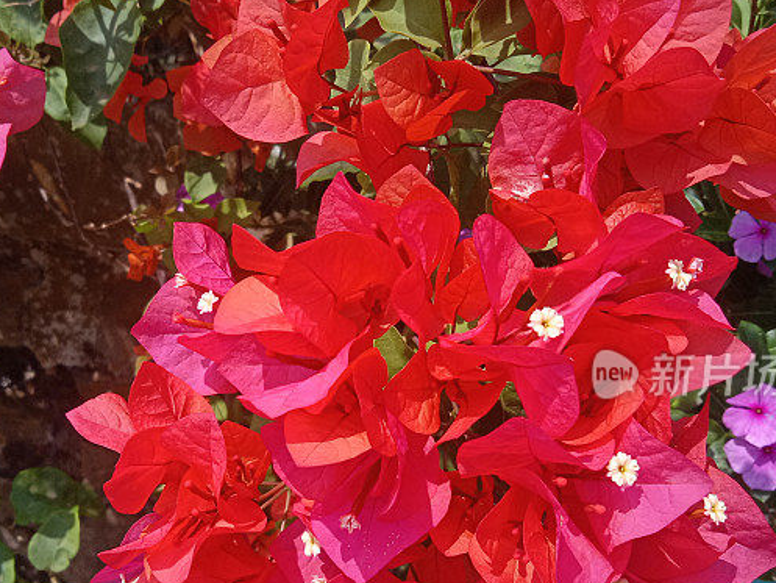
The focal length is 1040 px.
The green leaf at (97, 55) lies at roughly 50.4 centimeters from the camera.
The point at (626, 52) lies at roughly 34.4 centimeters from the camera.
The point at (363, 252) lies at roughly 33.0 centimeters from the camera.
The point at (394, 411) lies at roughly 32.9 centimeters from the camera.
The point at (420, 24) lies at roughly 38.5 centimeters from the camera.
